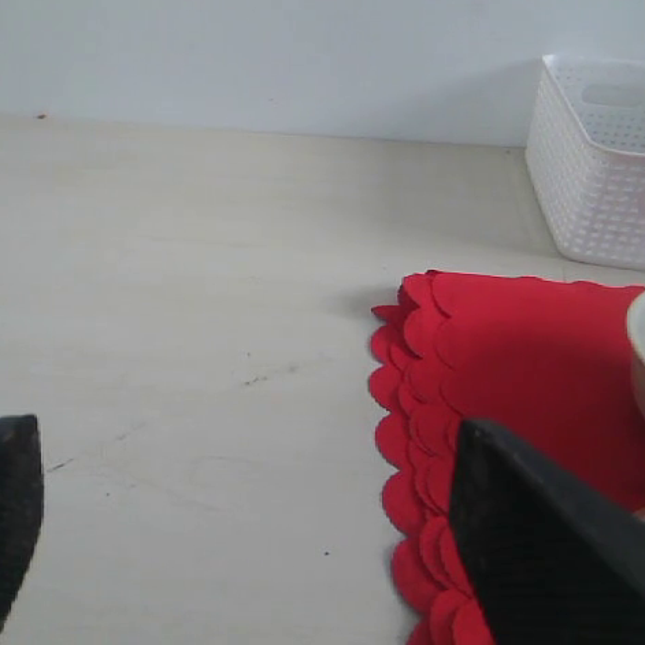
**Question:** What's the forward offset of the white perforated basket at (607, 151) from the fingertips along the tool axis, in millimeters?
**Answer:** 302 millimeters

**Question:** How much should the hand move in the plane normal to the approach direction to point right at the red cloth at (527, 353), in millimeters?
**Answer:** right by 143 millimeters and down by 84 millimeters

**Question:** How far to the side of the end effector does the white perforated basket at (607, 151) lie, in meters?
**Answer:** right by 0.210 meters

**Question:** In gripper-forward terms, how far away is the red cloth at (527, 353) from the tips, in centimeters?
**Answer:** 21.5 centimeters

